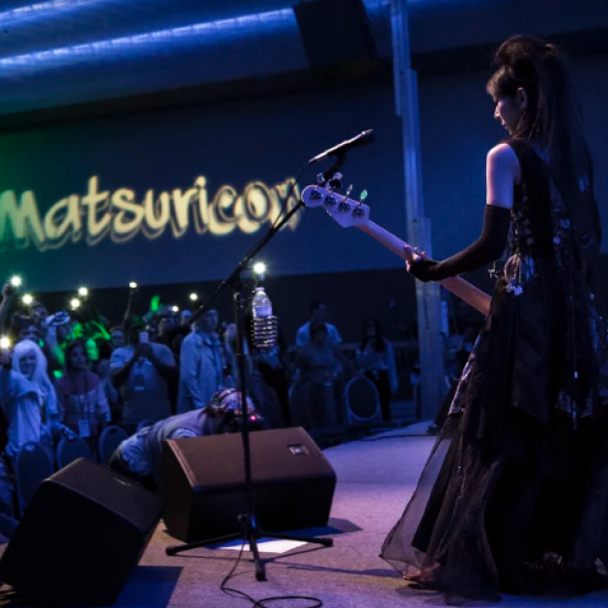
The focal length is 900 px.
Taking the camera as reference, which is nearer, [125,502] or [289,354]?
[125,502]

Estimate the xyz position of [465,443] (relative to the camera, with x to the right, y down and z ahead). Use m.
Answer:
(0.46, 0.40, 2.58)

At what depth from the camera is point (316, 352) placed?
29.6 ft

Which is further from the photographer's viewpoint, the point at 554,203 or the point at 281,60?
the point at 281,60

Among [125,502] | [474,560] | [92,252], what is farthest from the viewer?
[92,252]

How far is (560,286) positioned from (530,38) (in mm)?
727

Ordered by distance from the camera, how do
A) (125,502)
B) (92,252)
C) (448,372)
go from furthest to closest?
(92,252) > (448,372) > (125,502)

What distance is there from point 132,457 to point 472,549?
100 inches

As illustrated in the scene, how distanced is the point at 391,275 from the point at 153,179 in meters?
3.40

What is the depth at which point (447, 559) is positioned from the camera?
2.49 metres

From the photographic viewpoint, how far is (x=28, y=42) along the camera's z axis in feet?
33.1

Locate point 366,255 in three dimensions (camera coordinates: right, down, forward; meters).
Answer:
(0.76, -0.59, 10.95)

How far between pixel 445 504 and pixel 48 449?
169 inches

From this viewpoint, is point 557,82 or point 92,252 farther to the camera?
point 92,252

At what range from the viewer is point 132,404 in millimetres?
7586

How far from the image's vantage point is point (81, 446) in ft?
20.5

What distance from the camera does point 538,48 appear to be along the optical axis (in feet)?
8.50

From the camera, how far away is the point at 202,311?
359 centimetres

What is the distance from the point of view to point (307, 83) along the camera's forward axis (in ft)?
35.8

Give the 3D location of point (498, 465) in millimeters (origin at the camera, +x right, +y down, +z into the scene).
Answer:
(547, 455, 2529)

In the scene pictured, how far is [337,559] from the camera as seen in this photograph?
3.33 meters

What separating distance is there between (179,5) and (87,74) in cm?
217

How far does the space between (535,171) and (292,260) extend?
871 cm
